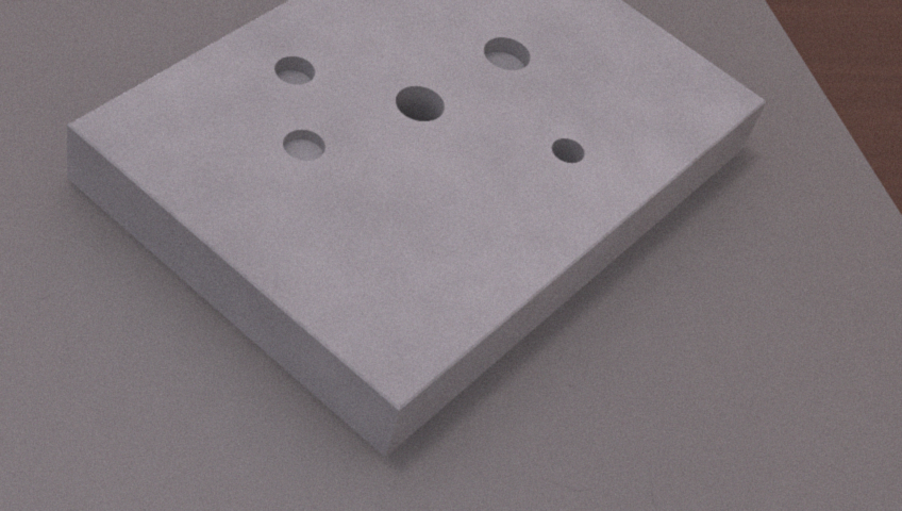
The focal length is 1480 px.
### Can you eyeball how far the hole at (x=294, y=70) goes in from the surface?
0.5 cm.

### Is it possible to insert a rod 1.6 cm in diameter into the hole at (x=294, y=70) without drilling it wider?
No.

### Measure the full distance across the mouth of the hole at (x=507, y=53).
1.3 cm.

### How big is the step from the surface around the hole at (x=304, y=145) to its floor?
0.3 cm.

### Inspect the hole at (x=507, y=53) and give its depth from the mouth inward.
0.5 cm.

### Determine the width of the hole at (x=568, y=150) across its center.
0.9 cm.

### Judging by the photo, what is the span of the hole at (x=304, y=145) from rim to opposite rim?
1.0 cm.

